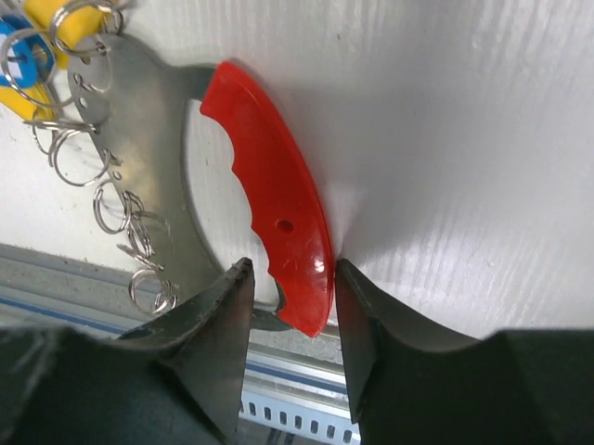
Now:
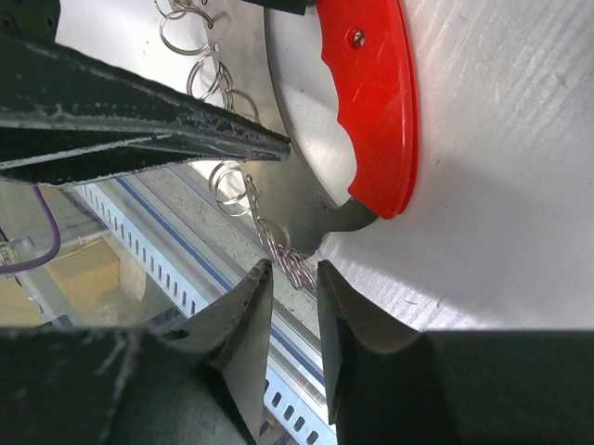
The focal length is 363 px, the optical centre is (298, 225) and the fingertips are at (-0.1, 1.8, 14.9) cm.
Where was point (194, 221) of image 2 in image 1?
[68, 294]
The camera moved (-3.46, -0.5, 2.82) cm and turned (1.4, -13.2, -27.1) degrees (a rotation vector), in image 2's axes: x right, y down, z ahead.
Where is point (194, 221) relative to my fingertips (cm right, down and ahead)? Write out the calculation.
Match in image 1: (68, 294)
Lens distortion: too large to triangulate
Depth ~ 22.9 cm
Right of the camera = (x - centre x) * depth / focal length = (194 - 298) * 22.9 / 363 = -6.6 cm
Down from the camera = (y - centre y) * depth / focal length = (221 - 225) * 22.9 / 363 = -0.3 cm
Offset = (right, down, depth) - fingertips = (-6.6, -0.3, 22.9) - (-0.1, 1.8, 14.9) = (-6.5, -2.1, 8.0) cm
Would closing now pinch that exact spot? no
